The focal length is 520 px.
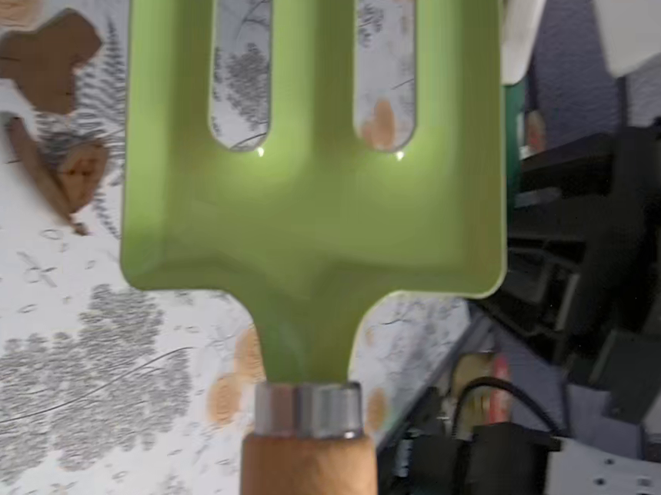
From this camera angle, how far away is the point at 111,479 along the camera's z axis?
257mm

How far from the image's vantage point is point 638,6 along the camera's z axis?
0.16 m

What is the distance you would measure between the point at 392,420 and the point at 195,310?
10.94 inches

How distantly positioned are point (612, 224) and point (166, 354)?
23.1cm

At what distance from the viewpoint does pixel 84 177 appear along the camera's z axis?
0.857 ft

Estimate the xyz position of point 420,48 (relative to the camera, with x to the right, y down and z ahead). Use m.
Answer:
(0.016, -0.033, 0.099)

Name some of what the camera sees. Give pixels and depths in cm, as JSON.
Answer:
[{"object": "hand trowel", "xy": [312, 215], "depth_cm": 8.8}]

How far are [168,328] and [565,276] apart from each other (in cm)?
21.1

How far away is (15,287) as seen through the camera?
229 millimetres

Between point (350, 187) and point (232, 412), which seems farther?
point (232, 412)

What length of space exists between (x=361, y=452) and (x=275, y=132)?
5.1 cm

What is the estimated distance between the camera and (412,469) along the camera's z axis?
495 mm

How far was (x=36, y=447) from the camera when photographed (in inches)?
8.97

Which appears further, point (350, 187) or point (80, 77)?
point (80, 77)

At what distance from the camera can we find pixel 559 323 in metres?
0.20

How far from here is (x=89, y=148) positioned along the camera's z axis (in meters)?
0.27

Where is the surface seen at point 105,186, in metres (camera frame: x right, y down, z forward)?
(-0.120, -0.029, 0.274)

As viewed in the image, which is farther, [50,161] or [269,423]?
[50,161]
